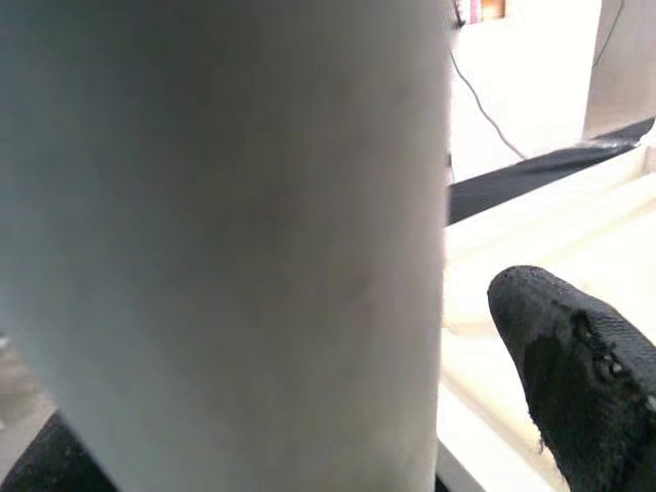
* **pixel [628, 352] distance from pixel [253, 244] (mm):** 58
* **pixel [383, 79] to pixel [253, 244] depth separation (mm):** 25
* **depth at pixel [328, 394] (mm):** 46
